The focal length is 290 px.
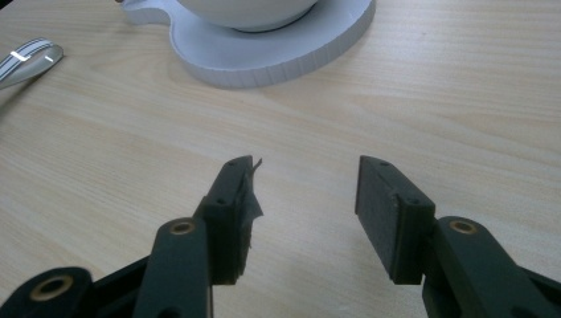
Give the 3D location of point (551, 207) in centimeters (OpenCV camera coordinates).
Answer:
(11.4, 2.1, 12.1)

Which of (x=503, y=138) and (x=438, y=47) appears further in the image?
(x=438, y=47)

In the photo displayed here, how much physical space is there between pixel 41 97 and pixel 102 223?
175 mm

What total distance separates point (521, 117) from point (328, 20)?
128 millimetres

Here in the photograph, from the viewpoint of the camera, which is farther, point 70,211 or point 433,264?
point 70,211

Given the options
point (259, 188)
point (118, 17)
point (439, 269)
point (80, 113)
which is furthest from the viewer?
point (118, 17)

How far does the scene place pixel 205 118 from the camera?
0.197 metres

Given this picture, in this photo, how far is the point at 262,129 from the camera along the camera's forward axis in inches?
7.10

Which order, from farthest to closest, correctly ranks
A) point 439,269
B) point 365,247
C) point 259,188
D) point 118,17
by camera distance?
point 118,17 → point 259,188 → point 365,247 → point 439,269

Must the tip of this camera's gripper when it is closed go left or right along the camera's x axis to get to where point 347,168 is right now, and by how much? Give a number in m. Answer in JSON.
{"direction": "right", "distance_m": 0.027}

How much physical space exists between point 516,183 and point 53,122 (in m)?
0.319

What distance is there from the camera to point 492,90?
0.509 ft

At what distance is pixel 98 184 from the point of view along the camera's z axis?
0.189m

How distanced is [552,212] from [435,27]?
0.429 feet

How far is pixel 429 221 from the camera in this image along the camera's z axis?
0.071 meters

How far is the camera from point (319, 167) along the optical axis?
0.157m

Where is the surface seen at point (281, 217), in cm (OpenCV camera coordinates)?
(0.1, 3.0, 14.7)

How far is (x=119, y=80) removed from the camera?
0.247 meters

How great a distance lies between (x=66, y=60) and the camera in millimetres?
289

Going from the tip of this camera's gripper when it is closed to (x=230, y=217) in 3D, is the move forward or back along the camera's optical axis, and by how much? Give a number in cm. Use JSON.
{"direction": "back", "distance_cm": 4.1}

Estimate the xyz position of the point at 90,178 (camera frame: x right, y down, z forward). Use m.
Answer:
(-0.129, 0.013, 0.194)

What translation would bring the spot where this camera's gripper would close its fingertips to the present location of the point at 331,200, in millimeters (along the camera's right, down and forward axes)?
(17, 15, 33)

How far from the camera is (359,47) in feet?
0.649

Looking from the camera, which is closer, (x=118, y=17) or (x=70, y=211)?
(x=70, y=211)

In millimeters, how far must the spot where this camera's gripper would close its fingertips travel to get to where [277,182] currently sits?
47

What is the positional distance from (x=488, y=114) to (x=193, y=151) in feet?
0.554

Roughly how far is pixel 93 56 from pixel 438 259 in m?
0.331
